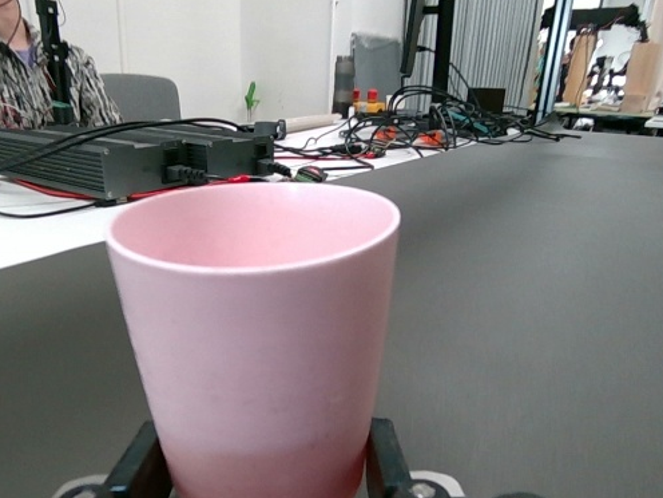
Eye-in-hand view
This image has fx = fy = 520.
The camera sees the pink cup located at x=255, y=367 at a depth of 3.9 inches.
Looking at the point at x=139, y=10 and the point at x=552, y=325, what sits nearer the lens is the point at x=552, y=325.
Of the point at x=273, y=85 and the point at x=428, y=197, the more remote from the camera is the point at x=273, y=85.
